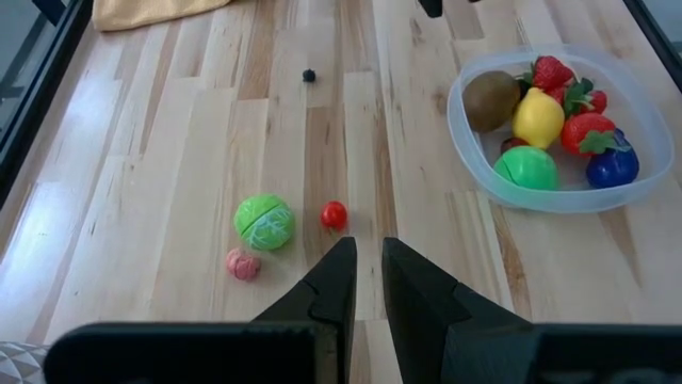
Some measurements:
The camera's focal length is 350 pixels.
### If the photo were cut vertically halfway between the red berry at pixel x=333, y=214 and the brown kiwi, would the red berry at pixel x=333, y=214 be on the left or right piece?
Left

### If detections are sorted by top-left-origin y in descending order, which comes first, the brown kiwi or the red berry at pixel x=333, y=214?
The red berry

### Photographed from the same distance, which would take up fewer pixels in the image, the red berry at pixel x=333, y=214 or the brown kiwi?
The red berry

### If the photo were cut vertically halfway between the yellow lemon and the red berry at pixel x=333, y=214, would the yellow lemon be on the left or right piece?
Right

